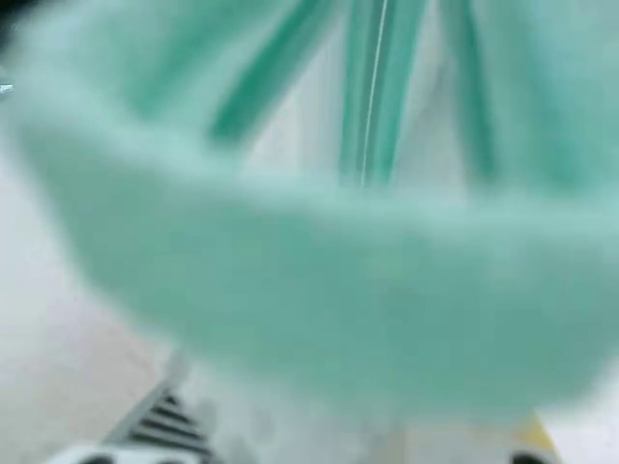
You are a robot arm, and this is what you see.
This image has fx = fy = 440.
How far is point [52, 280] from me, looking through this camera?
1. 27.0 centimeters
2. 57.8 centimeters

1

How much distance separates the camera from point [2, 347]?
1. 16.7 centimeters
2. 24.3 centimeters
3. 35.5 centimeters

2

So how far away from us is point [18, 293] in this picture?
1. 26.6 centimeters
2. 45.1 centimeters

1

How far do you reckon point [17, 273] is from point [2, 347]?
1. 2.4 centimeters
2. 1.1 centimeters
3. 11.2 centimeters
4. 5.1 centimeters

4

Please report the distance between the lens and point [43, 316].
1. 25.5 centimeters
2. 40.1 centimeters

1

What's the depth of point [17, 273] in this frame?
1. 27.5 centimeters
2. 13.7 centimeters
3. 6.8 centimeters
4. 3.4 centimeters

1

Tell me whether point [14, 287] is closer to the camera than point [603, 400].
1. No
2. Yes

1

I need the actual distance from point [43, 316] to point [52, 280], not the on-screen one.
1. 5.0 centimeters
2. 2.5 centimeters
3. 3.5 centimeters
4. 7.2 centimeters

2

